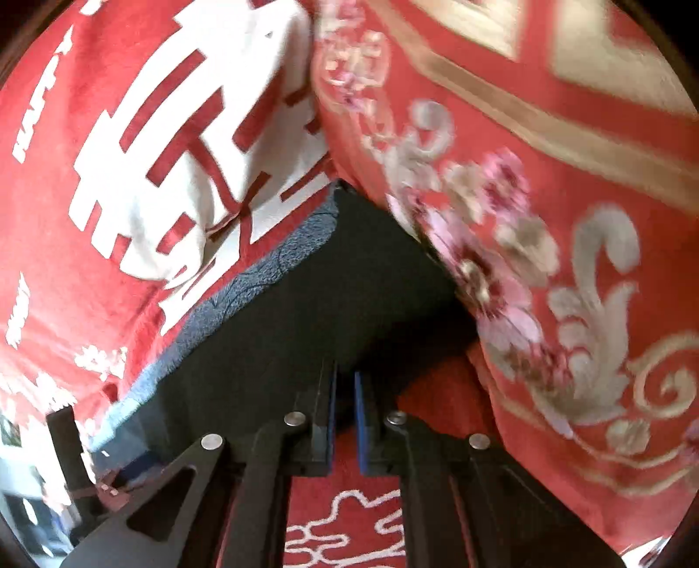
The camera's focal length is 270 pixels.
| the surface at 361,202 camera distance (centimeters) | 16.3 |
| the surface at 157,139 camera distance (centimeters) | 16.5 |
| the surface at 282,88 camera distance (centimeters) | 16.6 |
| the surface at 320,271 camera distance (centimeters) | 18.5 |
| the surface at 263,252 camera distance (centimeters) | 24.6 |
